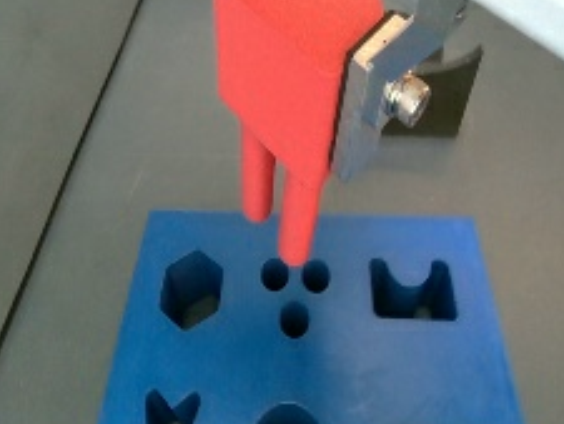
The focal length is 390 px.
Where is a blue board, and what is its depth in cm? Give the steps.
Location: (384, 352)
Edge pixels: (116, 351), (502, 351)
Size in pixels = 502 - 116 = 386 px
Physical size ~ 22.8 cm
Distance from the camera = focal length * physical size / size in pixels = 390 * 22.8 / 386 = 23.0 cm
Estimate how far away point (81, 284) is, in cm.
32.1
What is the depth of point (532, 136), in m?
0.365
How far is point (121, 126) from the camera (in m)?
0.410
